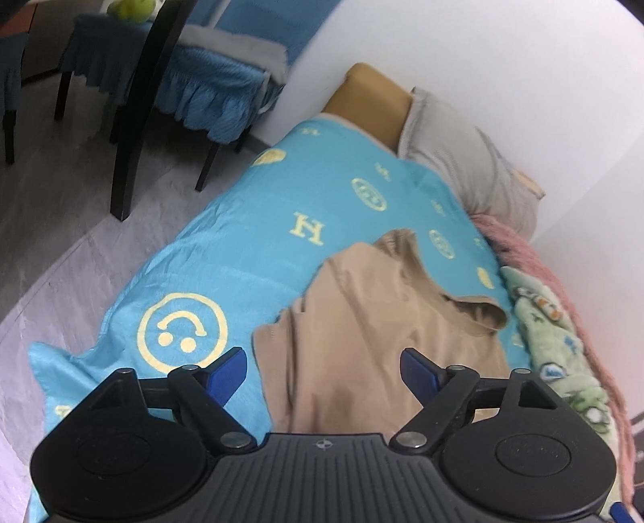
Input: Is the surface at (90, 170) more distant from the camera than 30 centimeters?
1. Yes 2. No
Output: 1
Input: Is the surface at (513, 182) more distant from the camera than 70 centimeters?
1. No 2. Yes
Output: 2
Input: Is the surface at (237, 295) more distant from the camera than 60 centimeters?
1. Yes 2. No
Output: 2
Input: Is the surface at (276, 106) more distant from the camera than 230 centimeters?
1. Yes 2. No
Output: 2
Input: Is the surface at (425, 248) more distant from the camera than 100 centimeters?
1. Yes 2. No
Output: 2
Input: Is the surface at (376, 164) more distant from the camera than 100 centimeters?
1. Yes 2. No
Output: 2
